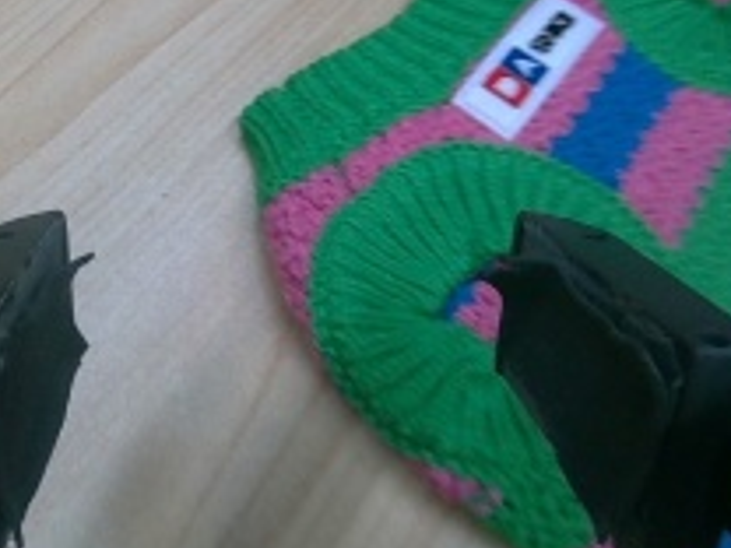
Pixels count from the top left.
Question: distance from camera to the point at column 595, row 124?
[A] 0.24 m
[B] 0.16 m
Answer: B

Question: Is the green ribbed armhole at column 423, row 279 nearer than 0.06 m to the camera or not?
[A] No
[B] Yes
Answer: A

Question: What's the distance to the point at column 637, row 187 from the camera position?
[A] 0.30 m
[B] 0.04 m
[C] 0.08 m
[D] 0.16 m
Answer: D

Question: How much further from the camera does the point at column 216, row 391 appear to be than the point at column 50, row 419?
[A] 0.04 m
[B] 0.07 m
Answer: A

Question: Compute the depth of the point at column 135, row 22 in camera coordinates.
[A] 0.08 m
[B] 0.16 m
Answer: B

